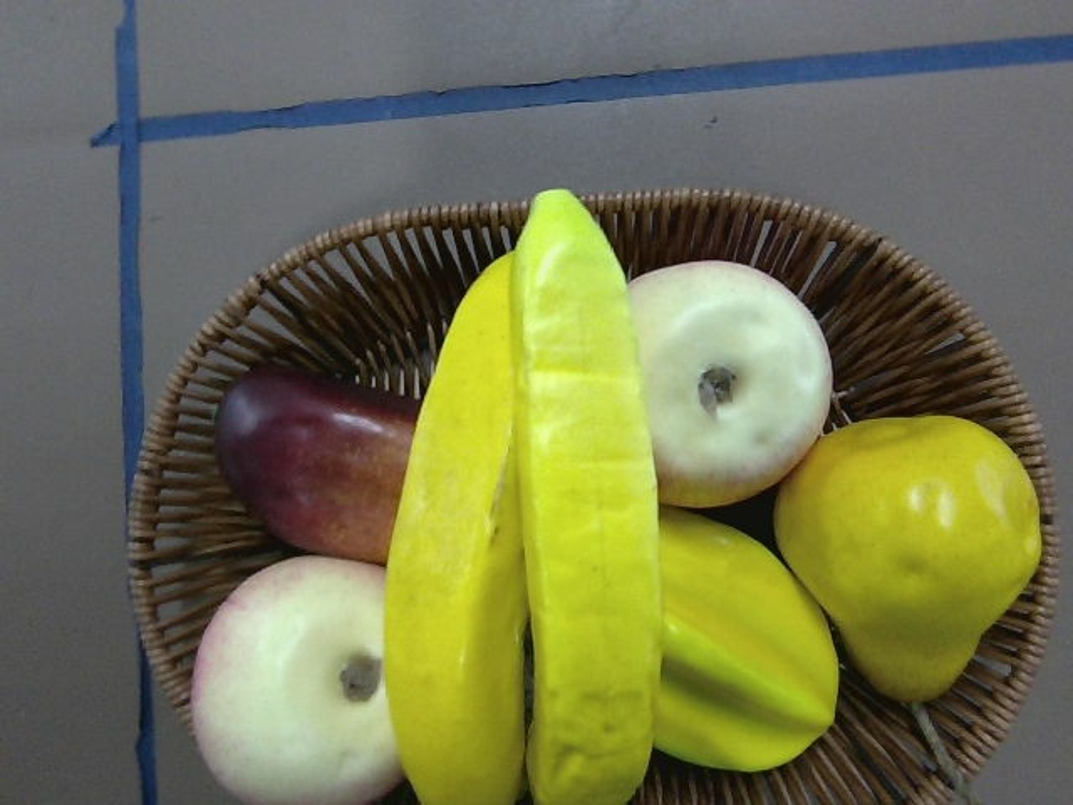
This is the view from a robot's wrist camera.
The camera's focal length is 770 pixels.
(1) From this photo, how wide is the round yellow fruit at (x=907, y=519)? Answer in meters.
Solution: 0.068 meters
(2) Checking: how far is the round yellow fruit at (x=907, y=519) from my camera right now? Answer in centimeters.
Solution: 21.1 centimeters
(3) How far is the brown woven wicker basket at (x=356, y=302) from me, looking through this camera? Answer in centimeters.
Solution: 28.9 centimeters
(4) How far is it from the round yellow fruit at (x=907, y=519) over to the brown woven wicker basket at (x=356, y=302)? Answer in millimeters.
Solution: 198 millimeters
